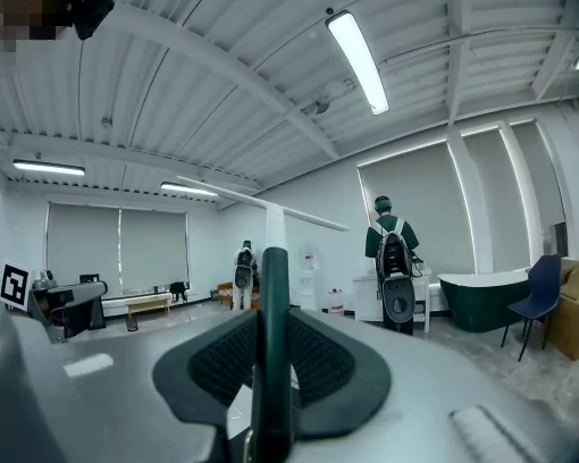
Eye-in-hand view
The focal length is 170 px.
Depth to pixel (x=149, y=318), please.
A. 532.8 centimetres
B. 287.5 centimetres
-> B
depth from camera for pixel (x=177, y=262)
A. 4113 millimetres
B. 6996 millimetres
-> A
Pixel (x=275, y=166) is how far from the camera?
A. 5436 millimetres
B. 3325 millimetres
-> B
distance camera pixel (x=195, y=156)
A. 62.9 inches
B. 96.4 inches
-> B
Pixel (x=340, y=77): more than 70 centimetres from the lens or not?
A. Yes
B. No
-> A
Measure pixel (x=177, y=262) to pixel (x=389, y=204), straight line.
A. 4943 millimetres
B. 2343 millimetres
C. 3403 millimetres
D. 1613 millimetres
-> A
